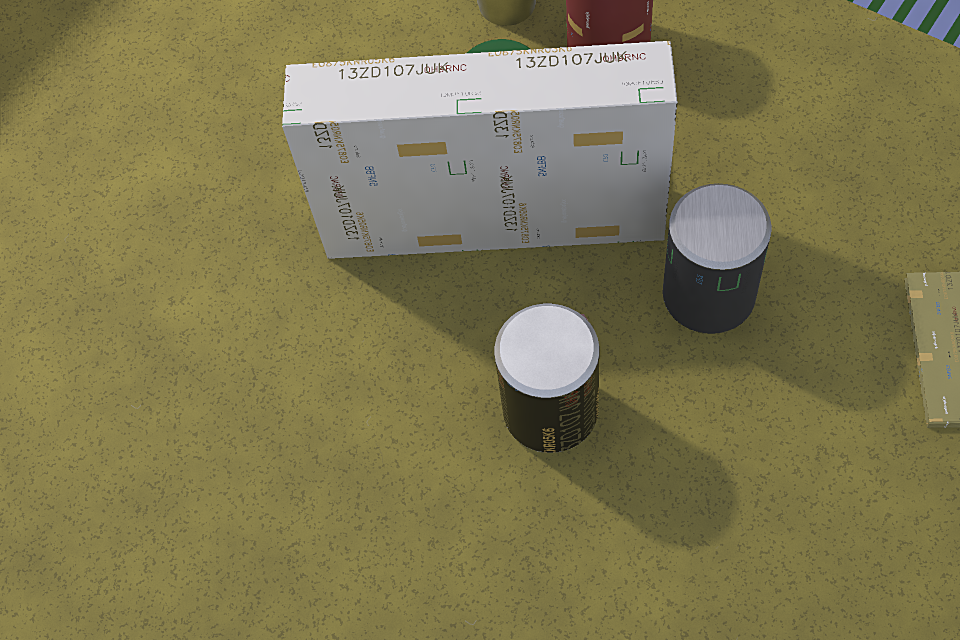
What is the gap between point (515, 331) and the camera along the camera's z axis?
3.085 feet

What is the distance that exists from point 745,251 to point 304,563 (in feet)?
1.303

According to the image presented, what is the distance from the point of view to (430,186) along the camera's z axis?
1016mm

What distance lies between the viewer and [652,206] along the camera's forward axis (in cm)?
104.7

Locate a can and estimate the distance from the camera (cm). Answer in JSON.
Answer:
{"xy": [548, 377], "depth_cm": 92.2}

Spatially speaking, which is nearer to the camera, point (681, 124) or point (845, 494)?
point (845, 494)

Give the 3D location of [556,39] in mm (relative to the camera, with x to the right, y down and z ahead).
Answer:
(69, -254, 1199)

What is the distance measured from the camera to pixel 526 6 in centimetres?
119.4

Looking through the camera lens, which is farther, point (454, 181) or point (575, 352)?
point (454, 181)

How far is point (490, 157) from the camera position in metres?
0.983

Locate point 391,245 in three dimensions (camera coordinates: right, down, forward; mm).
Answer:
(-73, -61, 1091)

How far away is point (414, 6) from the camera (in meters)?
1.230

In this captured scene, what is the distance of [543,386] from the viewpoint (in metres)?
0.919

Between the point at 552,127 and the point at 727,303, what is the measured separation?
191 millimetres

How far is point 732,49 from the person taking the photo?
3.870 feet

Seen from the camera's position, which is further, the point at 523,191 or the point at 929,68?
the point at 929,68

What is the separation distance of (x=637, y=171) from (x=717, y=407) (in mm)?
191

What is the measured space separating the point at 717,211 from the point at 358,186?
271 mm
